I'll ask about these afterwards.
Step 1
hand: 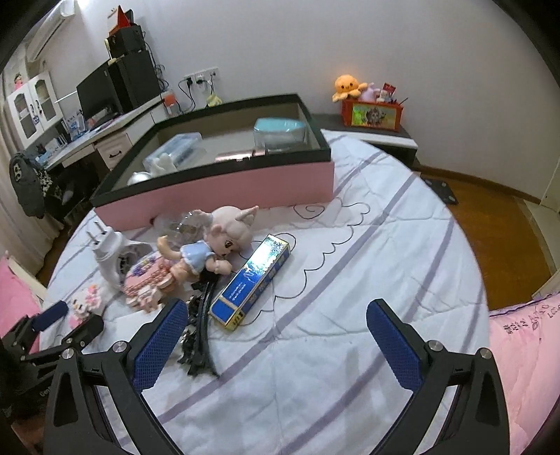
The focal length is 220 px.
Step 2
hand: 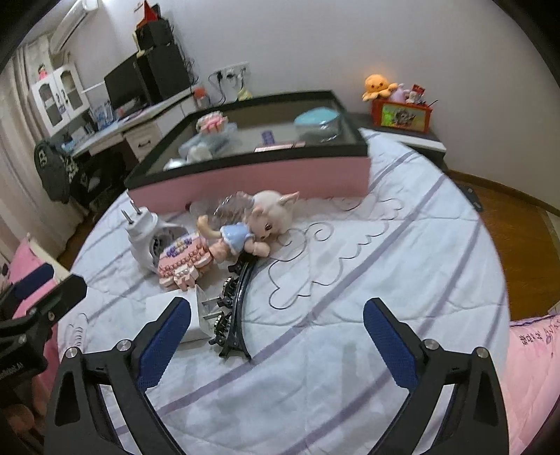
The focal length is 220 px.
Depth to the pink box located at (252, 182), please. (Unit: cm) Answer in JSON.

{"answer_cm": 20.3}

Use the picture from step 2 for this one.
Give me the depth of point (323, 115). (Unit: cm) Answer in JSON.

{"answer_cm": 26.3}

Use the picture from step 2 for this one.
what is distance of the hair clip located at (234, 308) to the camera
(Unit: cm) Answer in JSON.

{"answer_cm": 14.7}

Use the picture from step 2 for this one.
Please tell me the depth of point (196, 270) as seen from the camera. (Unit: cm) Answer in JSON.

{"answer_cm": 16.6}

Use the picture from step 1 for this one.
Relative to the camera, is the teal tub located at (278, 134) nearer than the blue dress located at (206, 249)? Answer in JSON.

{"answer": false}

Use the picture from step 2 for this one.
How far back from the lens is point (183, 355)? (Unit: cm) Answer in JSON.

{"answer_cm": 13.4}

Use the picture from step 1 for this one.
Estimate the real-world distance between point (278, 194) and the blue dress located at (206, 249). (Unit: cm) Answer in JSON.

{"answer_cm": 8.4}

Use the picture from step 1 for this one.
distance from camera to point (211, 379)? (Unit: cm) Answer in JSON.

{"answer_cm": 11.9}

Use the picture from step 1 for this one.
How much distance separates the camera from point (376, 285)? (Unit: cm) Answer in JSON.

{"answer_cm": 14.6}

